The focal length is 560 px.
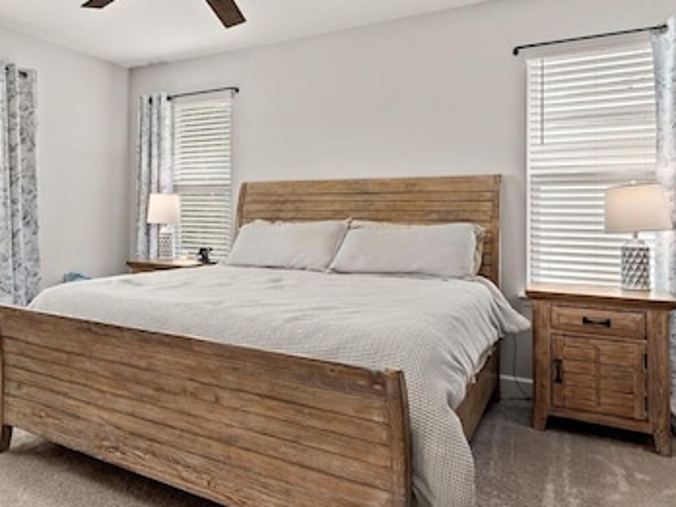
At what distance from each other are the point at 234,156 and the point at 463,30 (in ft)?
6.52

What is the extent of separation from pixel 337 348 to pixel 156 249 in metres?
3.39

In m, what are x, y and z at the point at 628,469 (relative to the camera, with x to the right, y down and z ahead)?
(1.25, 0.95, 2.85)

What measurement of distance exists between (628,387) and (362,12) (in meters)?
2.73

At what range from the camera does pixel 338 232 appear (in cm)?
382

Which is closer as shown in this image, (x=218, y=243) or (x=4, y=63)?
(x=4, y=63)

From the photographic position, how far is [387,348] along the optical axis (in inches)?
69.9

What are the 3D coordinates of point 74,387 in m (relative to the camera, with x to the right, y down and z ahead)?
(-1.12, 0.57, 2.25)

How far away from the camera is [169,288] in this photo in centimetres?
257

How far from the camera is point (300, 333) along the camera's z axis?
1.88 meters

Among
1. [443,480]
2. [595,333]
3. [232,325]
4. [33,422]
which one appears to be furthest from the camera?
[595,333]

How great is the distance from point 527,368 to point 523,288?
495mm

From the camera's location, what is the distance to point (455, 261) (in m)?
3.40

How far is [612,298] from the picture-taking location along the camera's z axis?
10.2 feet

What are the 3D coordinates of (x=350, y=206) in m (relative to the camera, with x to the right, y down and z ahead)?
(0.06, -0.35, 4.11)

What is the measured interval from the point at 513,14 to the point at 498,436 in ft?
8.45

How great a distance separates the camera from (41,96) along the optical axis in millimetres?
4059

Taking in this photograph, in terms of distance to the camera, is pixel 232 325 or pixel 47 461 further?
pixel 47 461

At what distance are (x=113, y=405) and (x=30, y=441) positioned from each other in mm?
840

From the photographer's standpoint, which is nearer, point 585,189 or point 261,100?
point 585,189

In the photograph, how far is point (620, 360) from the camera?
313cm

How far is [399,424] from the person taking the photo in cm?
163

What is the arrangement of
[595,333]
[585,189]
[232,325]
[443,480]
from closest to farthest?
[443,480]
[232,325]
[595,333]
[585,189]
